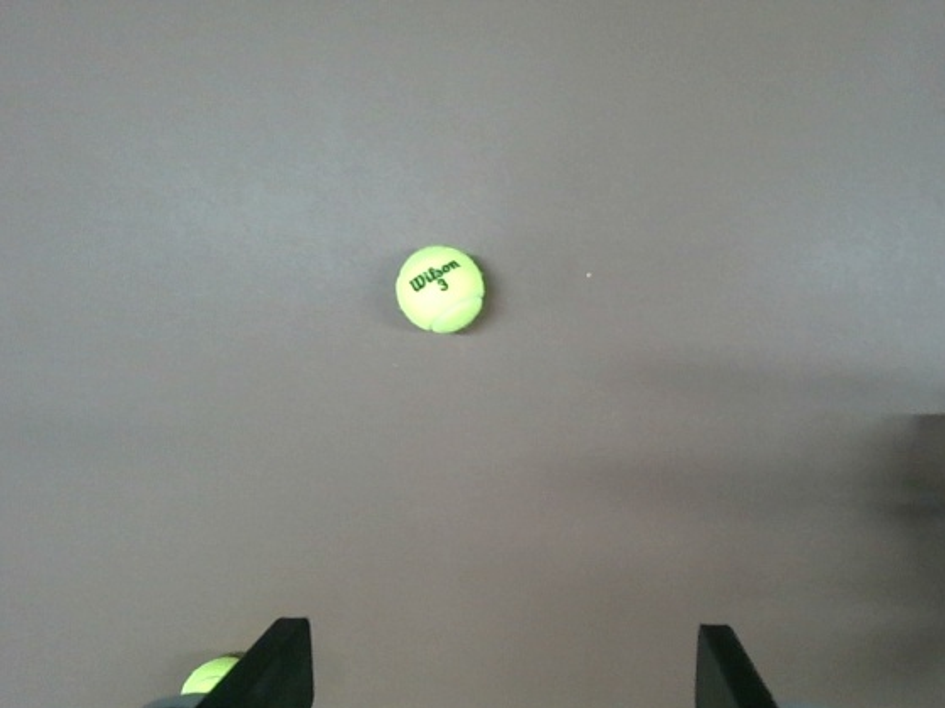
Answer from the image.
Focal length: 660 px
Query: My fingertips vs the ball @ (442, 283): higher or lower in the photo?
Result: lower
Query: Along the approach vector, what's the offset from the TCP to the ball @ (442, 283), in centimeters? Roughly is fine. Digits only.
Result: 35
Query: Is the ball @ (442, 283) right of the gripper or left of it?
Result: left
